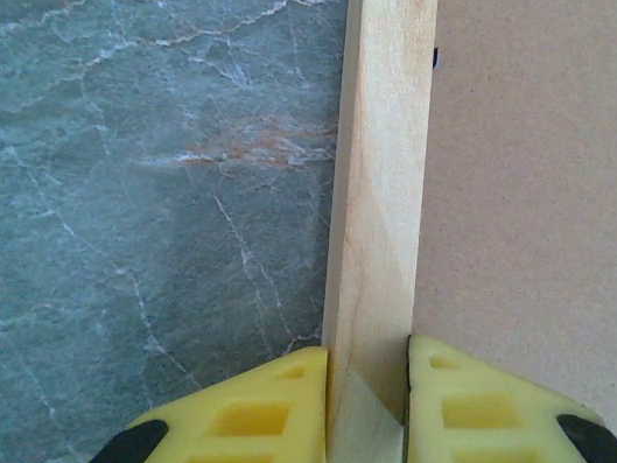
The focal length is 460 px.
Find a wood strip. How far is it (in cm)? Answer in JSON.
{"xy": [386, 86], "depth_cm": 9.5}
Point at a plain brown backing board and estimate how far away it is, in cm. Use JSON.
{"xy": [583, 246], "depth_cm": 12.1}
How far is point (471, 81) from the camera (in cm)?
10.9
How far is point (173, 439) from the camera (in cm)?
5.8
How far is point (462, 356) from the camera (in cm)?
8.2
